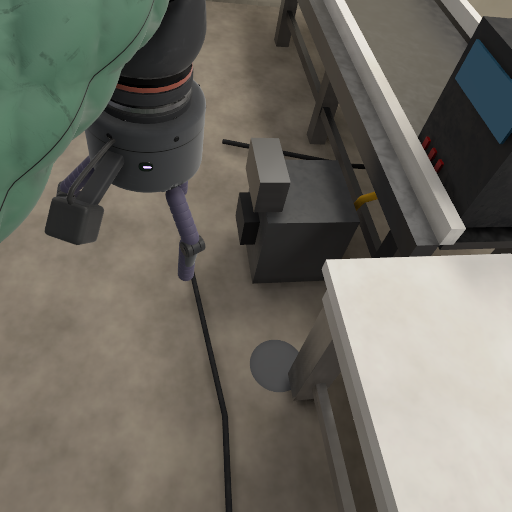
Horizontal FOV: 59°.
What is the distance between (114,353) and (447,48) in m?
2.210

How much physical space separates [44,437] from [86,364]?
0.300m

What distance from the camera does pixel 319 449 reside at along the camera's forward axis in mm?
1767

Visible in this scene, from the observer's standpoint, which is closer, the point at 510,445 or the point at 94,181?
the point at 94,181

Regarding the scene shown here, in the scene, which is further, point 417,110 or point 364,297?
point 417,110

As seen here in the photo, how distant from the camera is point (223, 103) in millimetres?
2998

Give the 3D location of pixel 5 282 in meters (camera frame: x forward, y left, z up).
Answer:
(1.992, 1.105, -0.117)

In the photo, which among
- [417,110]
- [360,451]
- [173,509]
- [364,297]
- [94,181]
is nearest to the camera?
[94,181]

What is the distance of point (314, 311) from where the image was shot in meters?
2.141

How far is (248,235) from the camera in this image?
203.4 centimetres

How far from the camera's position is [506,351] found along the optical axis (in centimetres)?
123.5

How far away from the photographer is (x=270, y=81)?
3.234m

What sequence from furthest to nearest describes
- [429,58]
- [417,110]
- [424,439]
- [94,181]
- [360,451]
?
1. [429,58]
2. [417,110]
3. [360,451]
4. [424,439]
5. [94,181]

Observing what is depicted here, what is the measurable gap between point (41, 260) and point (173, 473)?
112.5 cm

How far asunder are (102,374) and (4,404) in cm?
35.8

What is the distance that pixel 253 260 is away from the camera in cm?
213.7

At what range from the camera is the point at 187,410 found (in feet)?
5.843

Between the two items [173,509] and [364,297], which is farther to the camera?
[173,509]

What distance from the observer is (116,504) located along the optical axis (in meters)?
1.557

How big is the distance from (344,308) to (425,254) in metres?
0.426

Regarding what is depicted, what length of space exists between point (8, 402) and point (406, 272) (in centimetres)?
151.2

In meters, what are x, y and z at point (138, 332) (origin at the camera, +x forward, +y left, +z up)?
(1.945, 0.506, -0.330)

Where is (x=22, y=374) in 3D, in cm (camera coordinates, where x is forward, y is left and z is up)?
(176.9, 91.5, -46.4)
